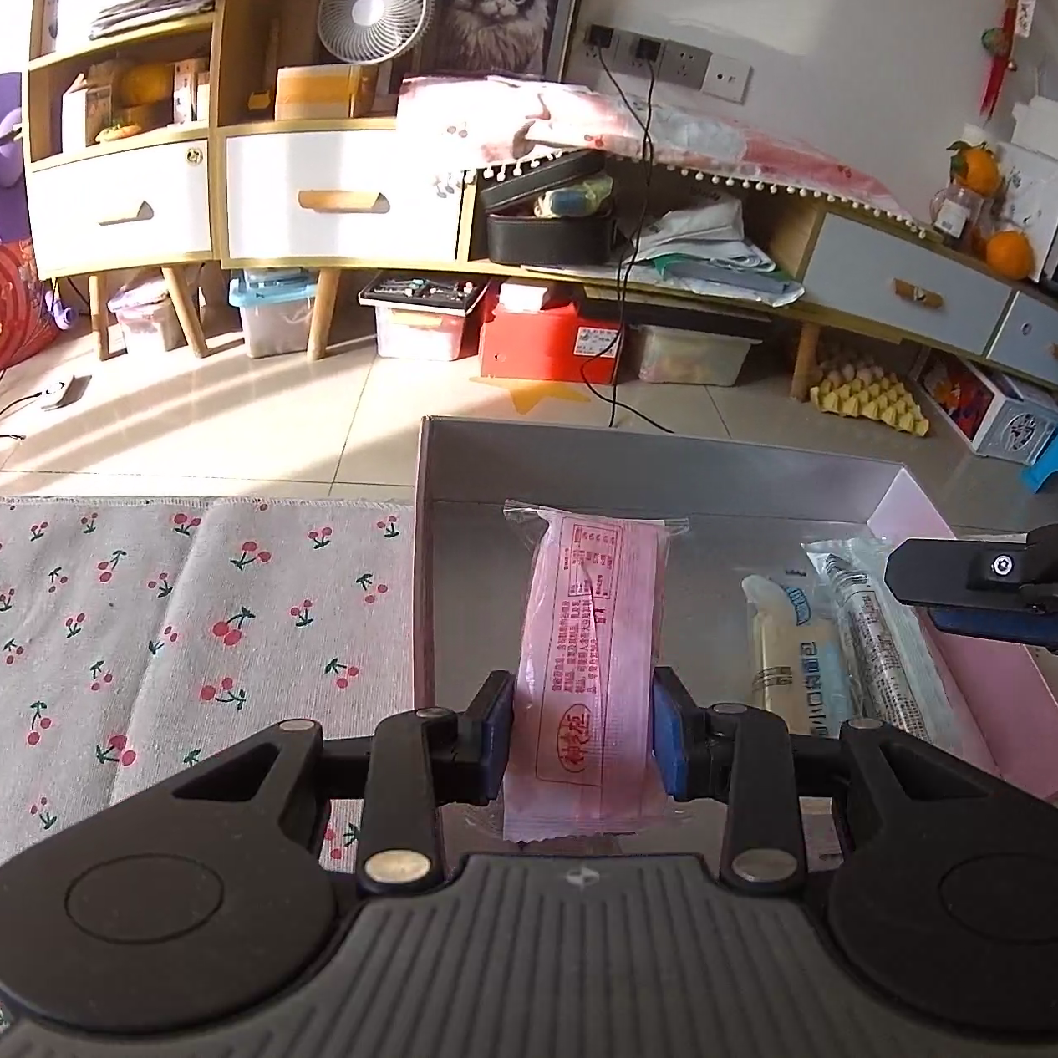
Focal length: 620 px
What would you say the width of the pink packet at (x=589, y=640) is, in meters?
Roughly 0.032 m.
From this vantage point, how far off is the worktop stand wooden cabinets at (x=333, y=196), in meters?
Roughly 0.742 m.
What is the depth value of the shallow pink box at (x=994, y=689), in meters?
0.235 m, roughly.
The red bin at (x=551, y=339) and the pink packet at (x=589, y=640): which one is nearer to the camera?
The pink packet is closest.
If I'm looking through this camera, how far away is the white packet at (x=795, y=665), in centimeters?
Estimated at 21.3 cm.
